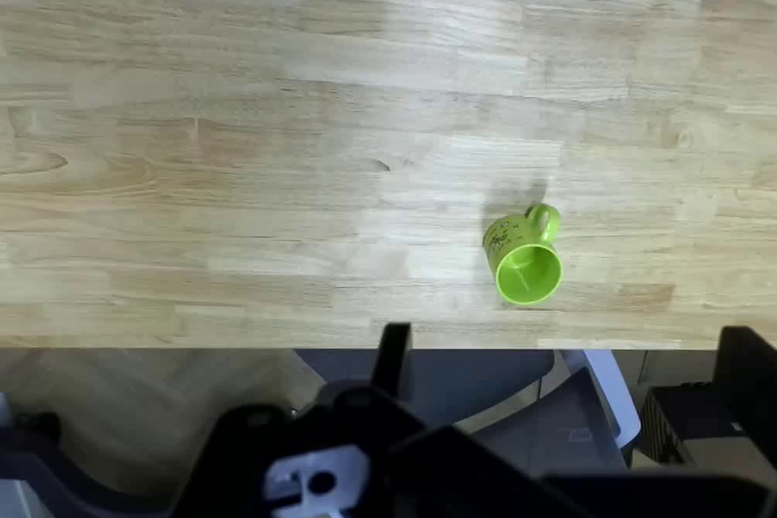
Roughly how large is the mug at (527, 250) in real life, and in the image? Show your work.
Real size ≈ 11.6 cm
Endpoints: (516, 215), (544, 299)
Size in the image = √((544 − 516)² + (299 − 215)²) = 89 px
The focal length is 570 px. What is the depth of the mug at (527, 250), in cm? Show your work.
Depth = focal length × real size ÷ size in the image = 570 × 11.6 ÷ 89 = 74.3 cm
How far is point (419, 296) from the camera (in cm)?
80.9
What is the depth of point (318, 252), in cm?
75.7
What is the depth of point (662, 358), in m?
1.803
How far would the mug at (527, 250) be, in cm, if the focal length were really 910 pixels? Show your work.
Depth = focal length × real size ÷ size in the image = 910 × 11.6 ÷ 89 = 118.6 cm
